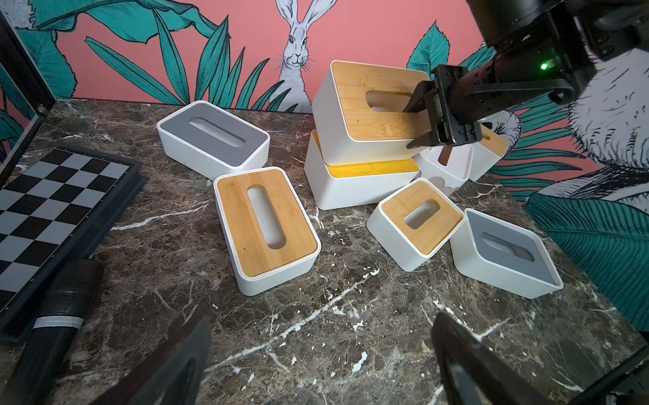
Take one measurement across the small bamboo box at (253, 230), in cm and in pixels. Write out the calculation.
Actual size ≈ 12.5 cm
Edges: (225, 239), (307, 216)
Apparent size = √((307 − 225)² + (239 − 216)²) = 85 px
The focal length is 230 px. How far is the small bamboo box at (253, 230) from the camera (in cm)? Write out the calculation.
Distance from the camera = focal length × actual size / apparent size = 230 × 12.5 / 85 = 33.8 cm
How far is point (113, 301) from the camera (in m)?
0.289
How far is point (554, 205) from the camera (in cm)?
64.3
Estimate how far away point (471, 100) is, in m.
0.270
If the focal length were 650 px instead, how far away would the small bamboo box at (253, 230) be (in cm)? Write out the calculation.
Distance from the camera = focal length × actual size / apparent size = 650 × 12.5 / 85 = 95.6 cm
